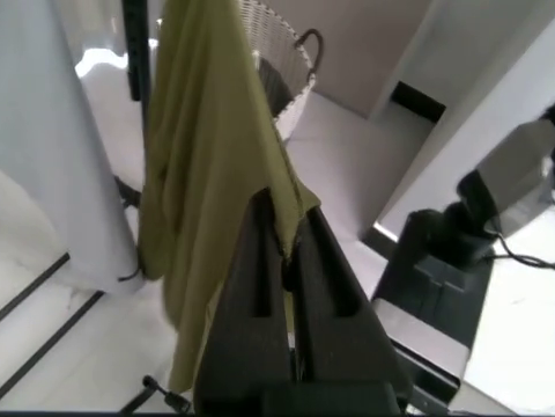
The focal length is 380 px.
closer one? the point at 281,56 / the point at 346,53 The point at 281,56
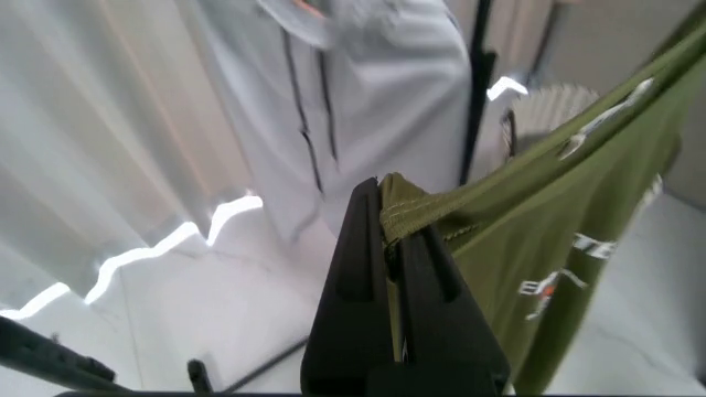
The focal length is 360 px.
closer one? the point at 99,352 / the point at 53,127 The point at 53,127
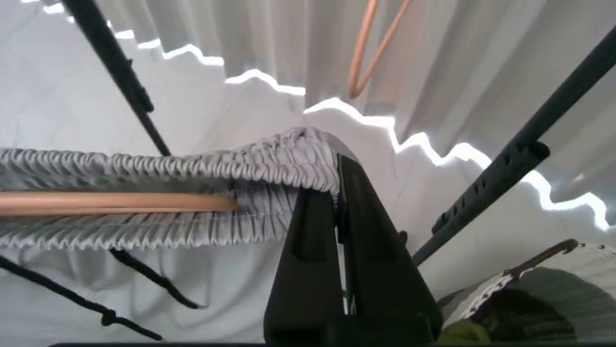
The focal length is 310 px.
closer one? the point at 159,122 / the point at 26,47 The point at 159,122
